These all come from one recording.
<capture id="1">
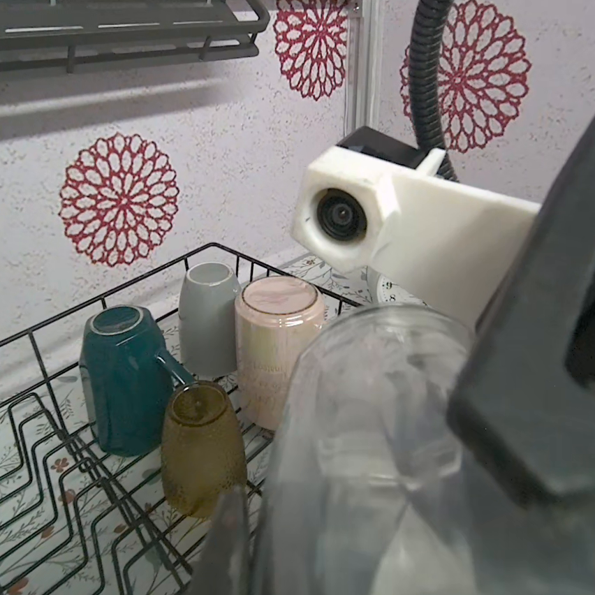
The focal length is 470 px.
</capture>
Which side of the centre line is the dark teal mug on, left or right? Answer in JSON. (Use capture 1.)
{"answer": "left"}
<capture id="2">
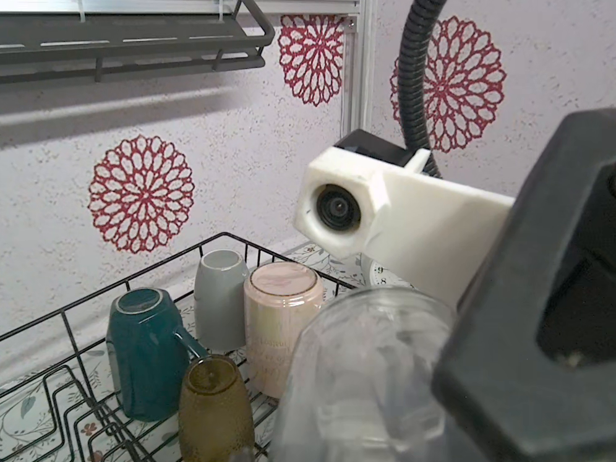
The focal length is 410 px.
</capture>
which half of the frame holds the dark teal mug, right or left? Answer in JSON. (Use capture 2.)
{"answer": "left"}
